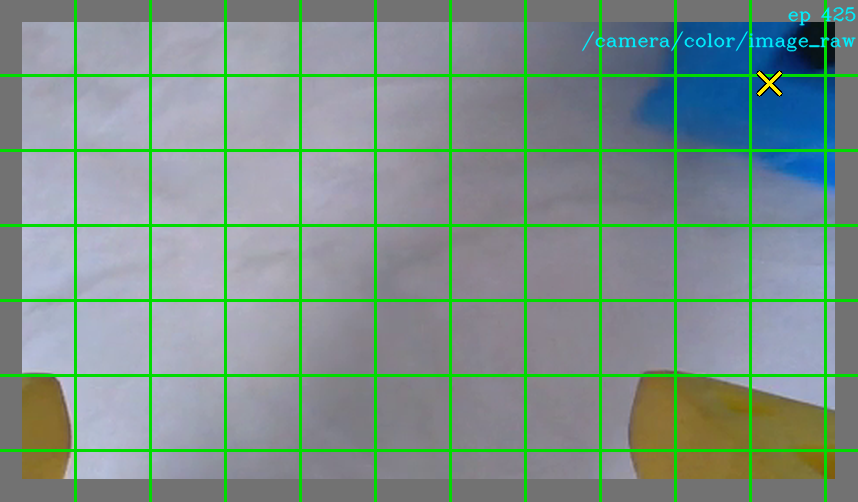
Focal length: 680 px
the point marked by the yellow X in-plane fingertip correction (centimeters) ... 11 right, 1 up
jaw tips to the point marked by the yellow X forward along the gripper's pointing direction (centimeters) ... 10
